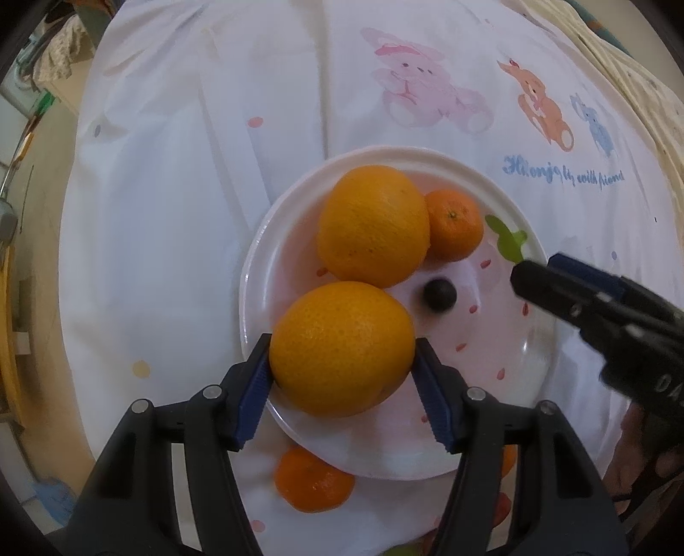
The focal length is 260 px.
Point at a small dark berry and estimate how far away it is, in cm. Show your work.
Pixel: (439, 295)
Endpoints: (426, 307), (452, 282)
Size in pixels = sqrt((452 - 426)**2 + (307 - 282)**2) = 36 px
True size ~ 2.1 cm
Distance = focal length * true size / size in pixels = 260 * 2.1 / 36 = 15.2 cm
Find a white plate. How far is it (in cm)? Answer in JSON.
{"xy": [257, 274], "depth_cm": 12.6}
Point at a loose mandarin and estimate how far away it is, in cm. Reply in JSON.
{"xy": [314, 483], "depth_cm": 10.1}
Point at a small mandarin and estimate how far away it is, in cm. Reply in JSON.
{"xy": [455, 225], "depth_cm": 13.6}
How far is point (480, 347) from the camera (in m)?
0.15
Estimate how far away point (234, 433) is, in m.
0.06
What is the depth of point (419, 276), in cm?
16.0
